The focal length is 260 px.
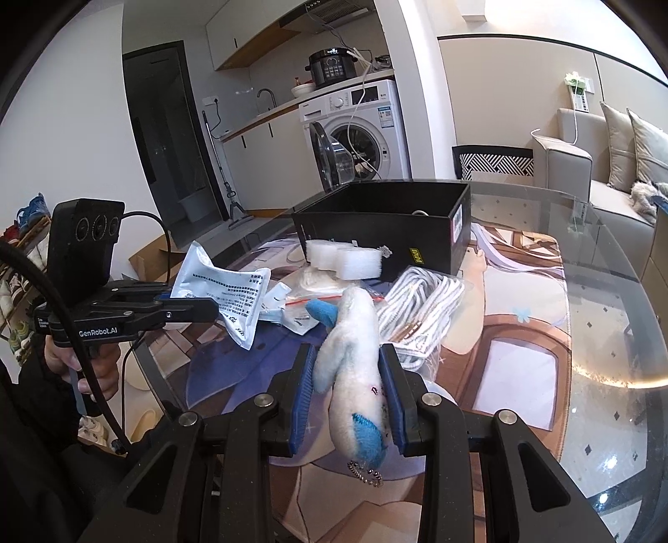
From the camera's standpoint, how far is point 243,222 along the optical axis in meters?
2.270

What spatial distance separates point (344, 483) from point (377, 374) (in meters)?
0.076

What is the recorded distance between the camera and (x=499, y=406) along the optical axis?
0.127 m

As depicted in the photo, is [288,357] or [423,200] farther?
[423,200]

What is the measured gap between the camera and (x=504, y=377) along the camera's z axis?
0.467 ft

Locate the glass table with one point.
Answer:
(585,334)

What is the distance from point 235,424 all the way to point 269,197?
2225 millimetres

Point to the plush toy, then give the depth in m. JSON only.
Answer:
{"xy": [355, 368], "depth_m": 0.099}

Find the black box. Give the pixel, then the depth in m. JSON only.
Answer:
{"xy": [388, 226], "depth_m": 0.220}

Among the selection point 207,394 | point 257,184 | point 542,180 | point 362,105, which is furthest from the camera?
point 257,184

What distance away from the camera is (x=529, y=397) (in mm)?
123

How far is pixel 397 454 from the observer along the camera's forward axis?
0.401ft

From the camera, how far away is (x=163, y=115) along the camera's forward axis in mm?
1754

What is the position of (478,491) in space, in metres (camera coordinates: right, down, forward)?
(0.069, 0.105, 0.089)

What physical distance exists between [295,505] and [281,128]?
1914 millimetres

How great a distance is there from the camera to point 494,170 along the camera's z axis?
1.303m

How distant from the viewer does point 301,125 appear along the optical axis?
4.585 ft

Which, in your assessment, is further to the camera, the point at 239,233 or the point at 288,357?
the point at 239,233

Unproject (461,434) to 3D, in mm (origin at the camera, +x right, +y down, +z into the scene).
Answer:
(34, 42, 61)

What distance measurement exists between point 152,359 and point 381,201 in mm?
361
